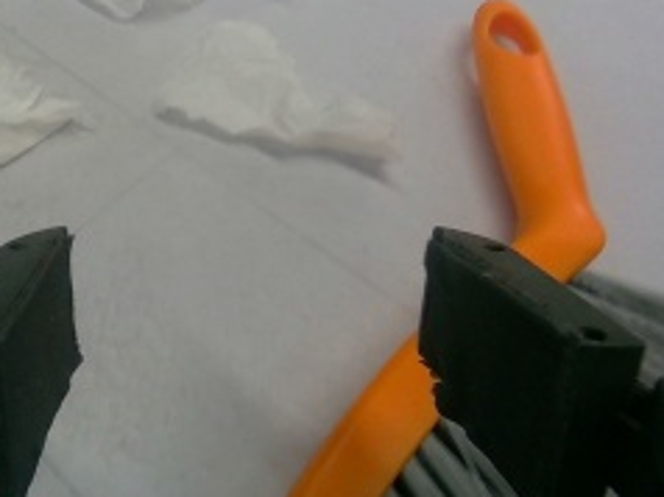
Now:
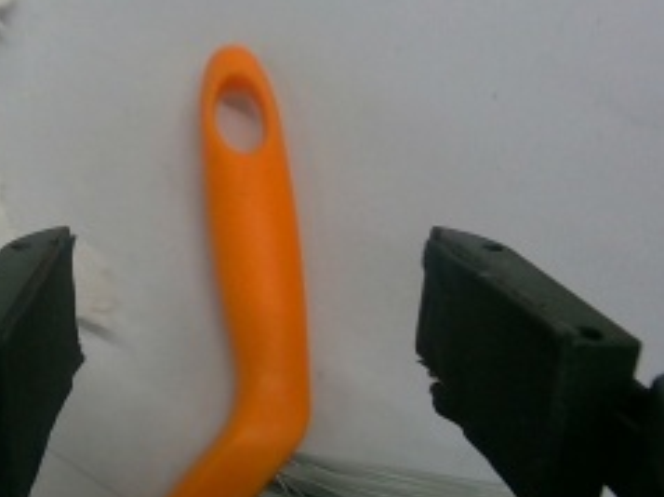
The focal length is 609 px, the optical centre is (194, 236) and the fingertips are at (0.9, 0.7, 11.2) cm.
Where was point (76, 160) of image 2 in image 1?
[358, 60]
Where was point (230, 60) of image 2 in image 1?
[499, 5]
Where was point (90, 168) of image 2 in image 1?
[371, 67]
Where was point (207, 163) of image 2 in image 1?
[481, 63]
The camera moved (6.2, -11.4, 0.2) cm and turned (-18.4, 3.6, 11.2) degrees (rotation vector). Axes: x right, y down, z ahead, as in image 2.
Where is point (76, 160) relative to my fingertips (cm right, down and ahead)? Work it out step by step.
Match in image 1: (358, 60)
Lens distortion: small
With the camera's turn undone = (358, 60) rotated by (18.4, -3.6, -11.2) degrees = (278, -209)
Disparity in y = -209 - 160 = -369 px
Pixels from centre = -209 - 236 = -445 px
Depth = (focal length * move down - pixels from centre * move ahead) / disparity = (609 * (-11.4) - (-445) * 0.2) / (-369) = (-6942.6 - (-89)) / (-369) = -6853.6 / (-369) = 18.6 cm
Right of the camera = (x - centre x) * depth / focal length = (76 - 194) * 18.6 / 609 = -3.6 cm
Down from the camera = (y - centre y) * depth / focal length = (160 - 236) * 18.6 / 609 = -2.3 cm
From the fingertips = (right, down, depth) - fingertips = (-3.6, -2.3, 18.6) - (0.9, 0.7, 11.2) = (-4.5, -3.0, 7.4) cm
Would closing now pinch that exact spot? no
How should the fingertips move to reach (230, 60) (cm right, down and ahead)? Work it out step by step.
Match in image 1: (499, 5)
Lens distortion: small
With the camera's turn undone = (499, 5) rotated by (18.4, -3.6, -11.2) degrees = (433, -315)
Disparity in y = -315 - 60 = -375 px
Pixels from centre = -315 - 236 = -551 px
Depth = (focal length * move down - pixels from centre * move ahead) / disparity = (609 * (-11.4) - (-551) * 0.2) / (-375) = (-6942.6 - (-110.2)) / (-375) = -6832.4 / (-375) = 18.2 cm
Right of the camera = (x - centre x) * depth / focal length = (230 - 194) * 18.2 / 609 = 1.1 cm
Down from the camera = (y - centre y) * depth / focal length = (60 - 236) * 18.2 / 609 = -5.3 cm
From the fingertips = (right, down, depth) - fingertips = (1.1, -5.3, 18.2) - (0.9, 0.7, 11.2) = (0.2, -6.0, 7.0) cm
Would closing now pinch that exact spot? no
